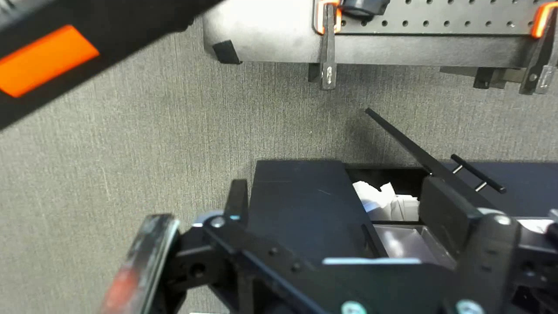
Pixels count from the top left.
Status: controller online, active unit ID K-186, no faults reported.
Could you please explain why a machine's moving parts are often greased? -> Grease reduces friction and wear between parts that rub together.
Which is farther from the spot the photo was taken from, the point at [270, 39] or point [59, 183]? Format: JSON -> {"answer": "point [59, 183]"}
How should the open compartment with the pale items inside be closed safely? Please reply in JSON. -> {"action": "close gently", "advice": ["check that nothing sticks out above the edge", "keep fingers and gripper parts clear", "move slowly and stop if there is resistance"]}
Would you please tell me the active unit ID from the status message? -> K-186
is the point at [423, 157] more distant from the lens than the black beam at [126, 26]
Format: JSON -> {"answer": true}
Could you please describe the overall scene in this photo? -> The view looks down past dark gripper parts onto a grey, textured floor. A metal surface with rows of small holes runs along the top, and a dark storage unit with an open compartment holding pale items sits below it.
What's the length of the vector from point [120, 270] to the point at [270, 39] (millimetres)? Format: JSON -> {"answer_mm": 393}
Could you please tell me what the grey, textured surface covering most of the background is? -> A carpeted floor
